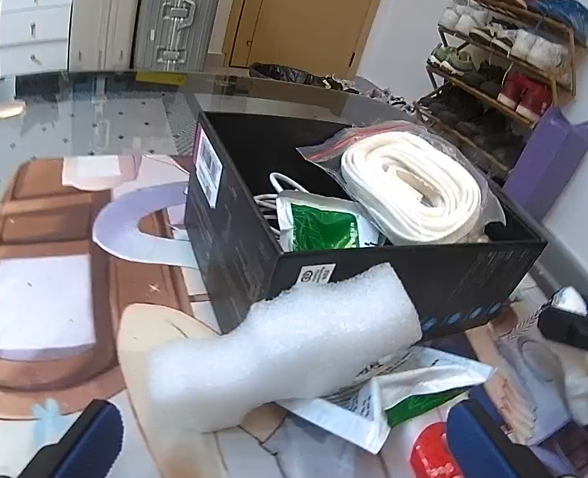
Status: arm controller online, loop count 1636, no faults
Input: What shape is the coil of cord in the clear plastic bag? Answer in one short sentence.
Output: It is wound into an oval loop.
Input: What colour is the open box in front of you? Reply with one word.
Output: Black
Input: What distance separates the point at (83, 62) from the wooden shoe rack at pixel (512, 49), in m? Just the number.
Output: 1.8
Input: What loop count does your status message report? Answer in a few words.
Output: 1636 loops
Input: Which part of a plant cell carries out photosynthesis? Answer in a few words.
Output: The chloroplast
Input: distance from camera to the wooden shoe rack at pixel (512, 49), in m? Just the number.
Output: 1.3
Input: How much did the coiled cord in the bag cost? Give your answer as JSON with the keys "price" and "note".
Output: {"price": null, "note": "The price can't be told from the photo."}
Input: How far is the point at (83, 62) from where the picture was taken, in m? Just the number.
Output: 1.5
